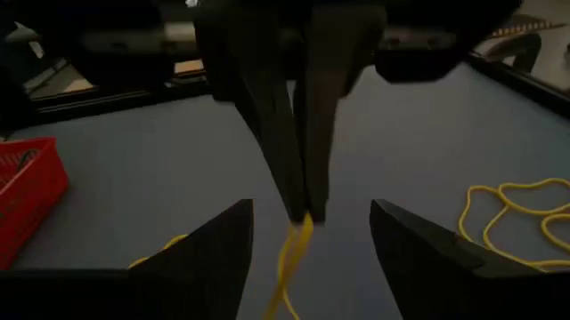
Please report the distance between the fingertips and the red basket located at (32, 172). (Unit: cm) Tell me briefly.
It's 31 cm.

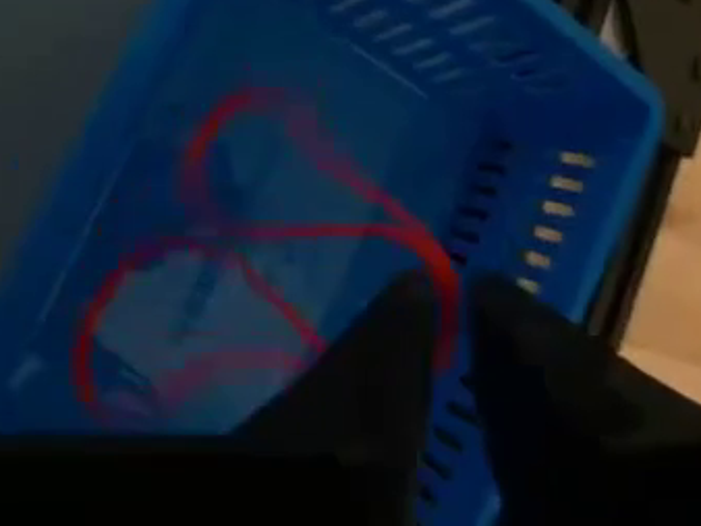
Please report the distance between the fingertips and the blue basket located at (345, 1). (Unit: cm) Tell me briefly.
It's 9 cm.

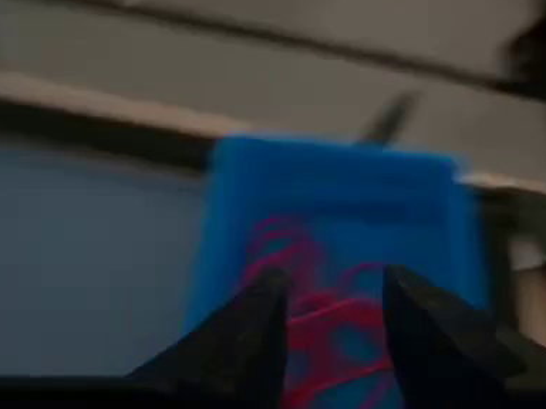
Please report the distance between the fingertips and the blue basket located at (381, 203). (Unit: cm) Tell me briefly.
It's 14 cm.

